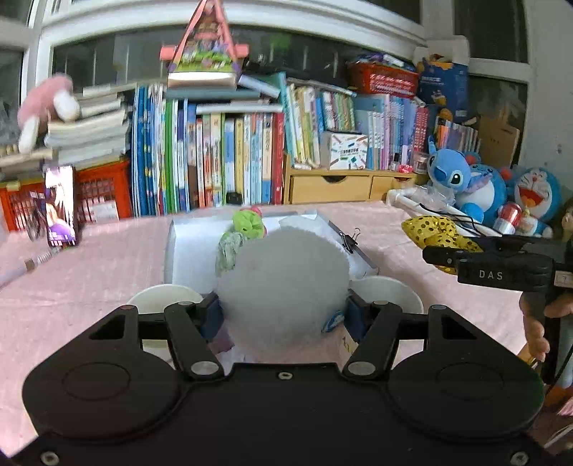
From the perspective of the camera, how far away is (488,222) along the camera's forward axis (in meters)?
0.617

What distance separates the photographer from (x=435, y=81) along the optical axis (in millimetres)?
685

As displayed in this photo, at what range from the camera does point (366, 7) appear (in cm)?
62.8

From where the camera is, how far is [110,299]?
30.5cm

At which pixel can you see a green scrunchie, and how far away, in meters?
(245, 220), 0.435 meters

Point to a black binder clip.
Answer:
(351, 238)

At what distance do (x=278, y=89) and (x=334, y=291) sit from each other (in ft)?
1.929

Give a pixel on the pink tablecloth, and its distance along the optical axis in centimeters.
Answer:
[90,272], 34.8 centimeters

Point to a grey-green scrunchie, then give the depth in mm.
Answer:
(227, 251), 367 mm

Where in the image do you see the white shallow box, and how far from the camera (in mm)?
(193, 244), 457 mm

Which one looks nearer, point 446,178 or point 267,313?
point 267,313

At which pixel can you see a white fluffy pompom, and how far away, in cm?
[283, 283], 12.1 cm

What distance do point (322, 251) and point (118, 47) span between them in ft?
2.962

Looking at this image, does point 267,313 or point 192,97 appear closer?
point 267,313

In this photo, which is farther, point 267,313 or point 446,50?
point 446,50

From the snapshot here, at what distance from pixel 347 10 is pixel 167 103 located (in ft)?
2.040

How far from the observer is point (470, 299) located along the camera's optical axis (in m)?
0.357

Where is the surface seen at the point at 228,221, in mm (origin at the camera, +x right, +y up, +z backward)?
(-109, 8, -507)

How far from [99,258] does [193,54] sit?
0.500 meters

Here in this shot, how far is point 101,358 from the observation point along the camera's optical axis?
53 millimetres

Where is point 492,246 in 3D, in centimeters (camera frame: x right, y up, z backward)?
(23.7, -2.3, -23.6)

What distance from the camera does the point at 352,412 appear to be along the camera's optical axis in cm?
4.4

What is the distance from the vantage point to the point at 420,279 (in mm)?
408
